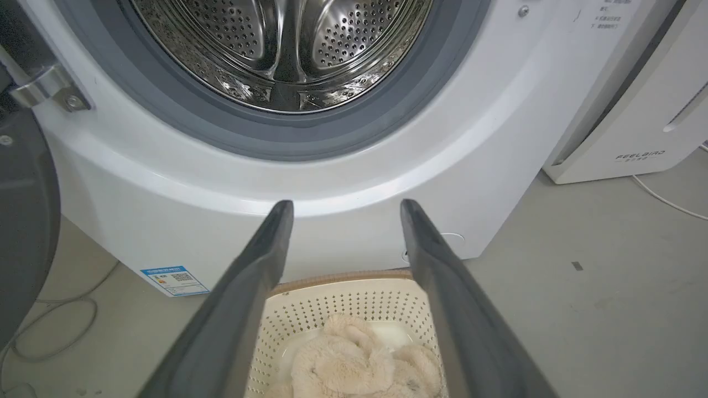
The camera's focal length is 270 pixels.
What's the range from the camera to the point at (x=546, y=108) (mm)? 287 mm
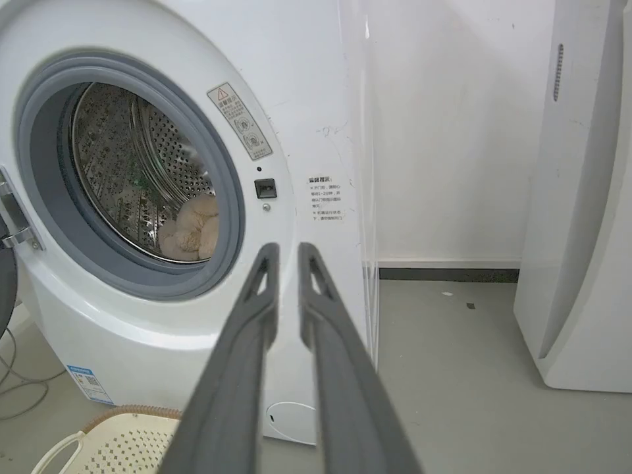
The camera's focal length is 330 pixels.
What's the range from the camera to the point at (x=157, y=367) (mm)? 531 mm
